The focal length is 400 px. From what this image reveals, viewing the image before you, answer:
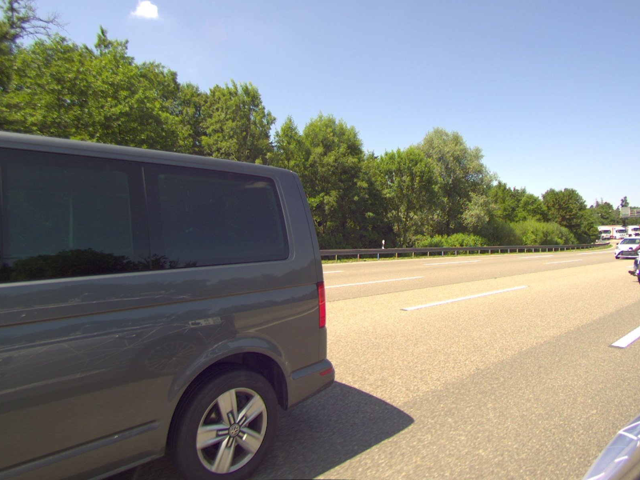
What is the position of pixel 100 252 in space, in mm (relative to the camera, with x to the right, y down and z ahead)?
(-1069, 59, 1917)

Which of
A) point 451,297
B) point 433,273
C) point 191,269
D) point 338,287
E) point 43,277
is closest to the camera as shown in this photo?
point 43,277

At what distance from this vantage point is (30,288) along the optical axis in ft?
5.64

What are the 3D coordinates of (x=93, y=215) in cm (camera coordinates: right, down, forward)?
(-110, -12, 191)

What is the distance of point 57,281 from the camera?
5.82ft

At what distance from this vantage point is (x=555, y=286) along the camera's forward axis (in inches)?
460

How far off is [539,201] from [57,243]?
265 ft

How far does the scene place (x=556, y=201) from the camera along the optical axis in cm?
7179

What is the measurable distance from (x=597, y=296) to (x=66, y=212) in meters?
11.5

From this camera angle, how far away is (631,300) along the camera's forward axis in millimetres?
9382

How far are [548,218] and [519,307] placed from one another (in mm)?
72994

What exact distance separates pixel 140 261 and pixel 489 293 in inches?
382

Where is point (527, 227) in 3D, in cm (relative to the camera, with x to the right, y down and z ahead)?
(2714, -158, 5245)

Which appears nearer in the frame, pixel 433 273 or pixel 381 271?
pixel 433 273

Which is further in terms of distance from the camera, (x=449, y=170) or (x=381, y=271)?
(x=449, y=170)

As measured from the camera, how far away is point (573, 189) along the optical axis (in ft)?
234

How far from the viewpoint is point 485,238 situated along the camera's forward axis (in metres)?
47.3

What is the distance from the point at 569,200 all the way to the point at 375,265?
64158mm

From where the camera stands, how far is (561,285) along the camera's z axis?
1213 cm

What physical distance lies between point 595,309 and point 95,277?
9165 mm

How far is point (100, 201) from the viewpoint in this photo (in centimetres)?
190

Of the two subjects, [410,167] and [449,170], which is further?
[449,170]

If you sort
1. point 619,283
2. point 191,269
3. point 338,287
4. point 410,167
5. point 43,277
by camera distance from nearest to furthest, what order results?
1. point 43,277
2. point 191,269
3. point 338,287
4. point 619,283
5. point 410,167
